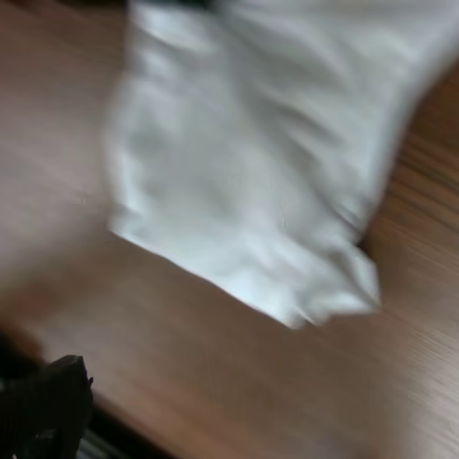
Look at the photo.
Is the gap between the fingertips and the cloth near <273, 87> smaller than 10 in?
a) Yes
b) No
a

